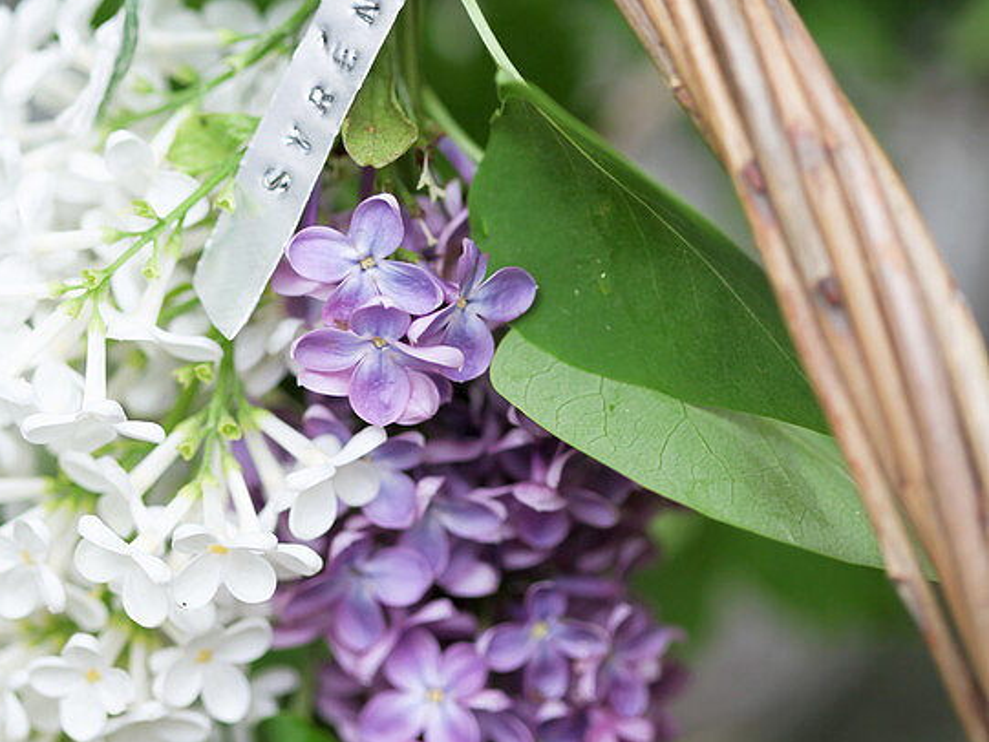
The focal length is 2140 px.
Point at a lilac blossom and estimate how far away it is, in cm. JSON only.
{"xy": [474, 589], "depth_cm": 24.3}
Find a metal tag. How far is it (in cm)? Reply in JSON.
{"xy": [351, 2], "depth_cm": 23.1}
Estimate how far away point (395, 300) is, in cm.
22.5
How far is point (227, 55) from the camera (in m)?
0.267
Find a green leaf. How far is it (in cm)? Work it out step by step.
Position in the image: (697, 452)
Endpoints: (492, 364), (874, 536)
Size in pixels = sqrt((874 - 492)**2 + (536 - 364)**2) = 419 px
Actual size ~ 4.5 cm
Depth = focal length * actual size / size in pixels = 2140 * 4.5 / 419 = 23.0 cm
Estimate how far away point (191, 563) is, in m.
0.231
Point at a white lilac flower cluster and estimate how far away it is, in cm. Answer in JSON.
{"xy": [106, 441], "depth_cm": 23.4}
